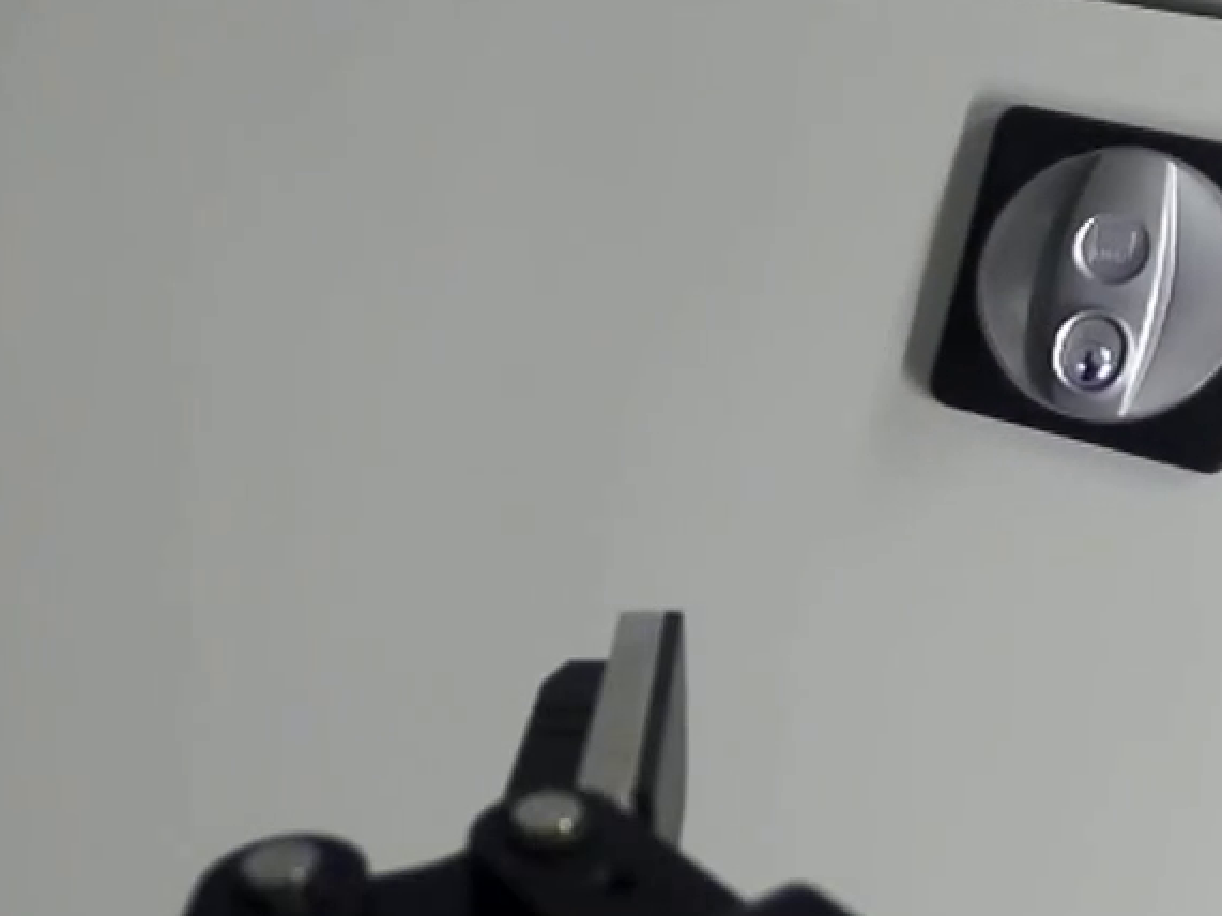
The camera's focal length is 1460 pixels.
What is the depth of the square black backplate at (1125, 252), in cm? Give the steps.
Actual span ≈ 8.7 cm
Opposite edges: (1077, 440), (1157, 132)
Span in pixels = sqrt((1157 - 1077)^2 + (440 - 132)^2) = 318 px
Depth = focal length * actual span / span in pixels = 1460 * 8.7 / 318 = 39.9 cm
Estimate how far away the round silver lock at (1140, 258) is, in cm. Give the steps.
Actual span ≈ 7.5 cm
Opposite edges: (1014, 385), (1214, 185)
Span in pixels = sqrt((1214 - 1014)^2 + (385 - 185)^2) = 283 px
Depth = focal length * actual span / span in pixels = 1460 * 7.5 / 283 = 38.7 cm
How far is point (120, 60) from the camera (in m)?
0.527
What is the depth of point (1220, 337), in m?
0.391
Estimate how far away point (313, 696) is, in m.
0.500
